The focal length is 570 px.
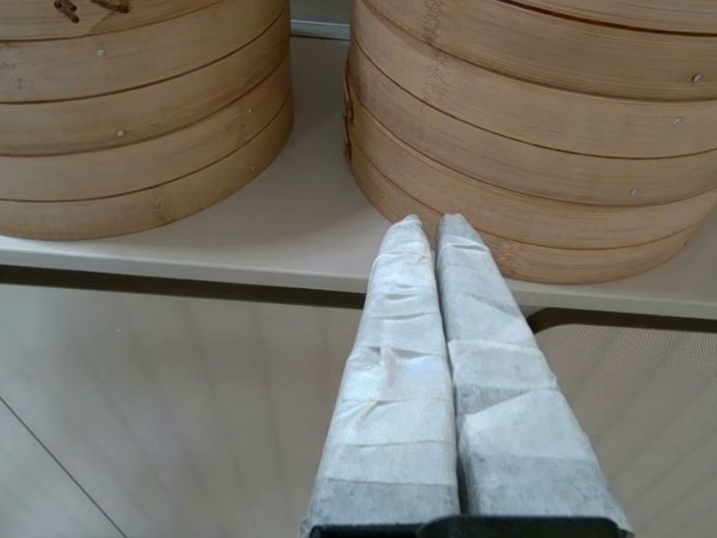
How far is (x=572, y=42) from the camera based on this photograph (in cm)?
19.5

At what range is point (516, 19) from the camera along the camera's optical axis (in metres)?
0.199

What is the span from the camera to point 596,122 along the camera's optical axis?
0.692 feet

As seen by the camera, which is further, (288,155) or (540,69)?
(288,155)

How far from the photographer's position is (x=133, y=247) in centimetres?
31.0

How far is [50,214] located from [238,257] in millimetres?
103

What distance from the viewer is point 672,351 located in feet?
0.913

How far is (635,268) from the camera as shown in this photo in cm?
27.3

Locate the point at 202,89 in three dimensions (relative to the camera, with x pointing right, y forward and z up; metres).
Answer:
(-0.080, 0.296, 0.093)

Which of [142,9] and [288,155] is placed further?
[288,155]

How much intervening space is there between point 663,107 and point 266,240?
0.654 feet

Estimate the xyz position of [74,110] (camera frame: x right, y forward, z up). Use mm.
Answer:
(-133, 272, 75)

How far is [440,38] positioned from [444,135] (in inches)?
1.58

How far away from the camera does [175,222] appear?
327 millimetres

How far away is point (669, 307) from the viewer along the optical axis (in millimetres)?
261

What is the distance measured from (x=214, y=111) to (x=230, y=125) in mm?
15

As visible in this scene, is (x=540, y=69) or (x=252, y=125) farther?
(x=252, y=125)

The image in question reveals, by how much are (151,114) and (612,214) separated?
0.735ft

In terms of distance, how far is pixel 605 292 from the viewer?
0.268 meters

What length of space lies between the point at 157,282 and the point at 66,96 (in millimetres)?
101

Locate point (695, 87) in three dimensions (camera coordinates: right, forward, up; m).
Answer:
(0.122, 0.200, 0.066)
